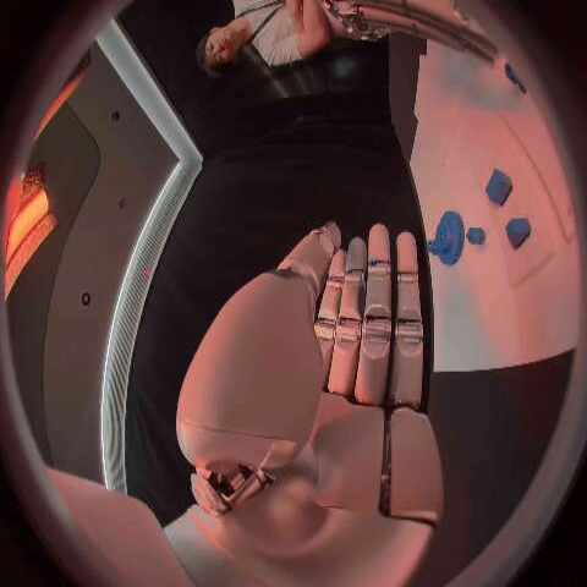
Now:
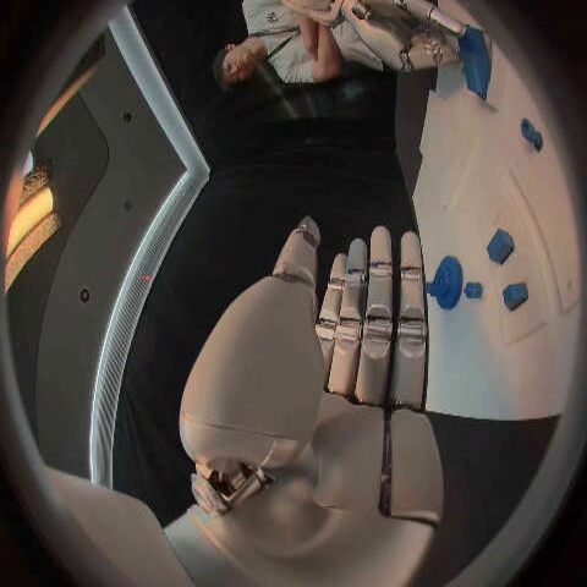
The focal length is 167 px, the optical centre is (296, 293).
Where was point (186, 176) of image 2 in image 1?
[179, 167]
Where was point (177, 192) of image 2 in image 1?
[171, 185]
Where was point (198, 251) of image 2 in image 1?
[196, 240]
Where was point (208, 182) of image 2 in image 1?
[201, 171]
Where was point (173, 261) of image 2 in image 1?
[171, 253]
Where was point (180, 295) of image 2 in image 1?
[181, 285]
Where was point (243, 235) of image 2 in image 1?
[241, 218]
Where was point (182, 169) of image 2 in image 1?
[175, 160]
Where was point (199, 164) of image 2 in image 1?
[192, 154]
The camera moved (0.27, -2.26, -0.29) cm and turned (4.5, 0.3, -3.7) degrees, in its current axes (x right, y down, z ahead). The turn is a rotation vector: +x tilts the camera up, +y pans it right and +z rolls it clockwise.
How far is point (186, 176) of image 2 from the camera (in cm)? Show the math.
In image 1: (179, 167)
Lens distortion: too large to triangulate
Depth ≈ 114.0 cm
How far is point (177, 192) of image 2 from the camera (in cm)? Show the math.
In image 1: (171, 185)
Lens distortion: too large to triangulate
Depth ≈ 110.8 cm
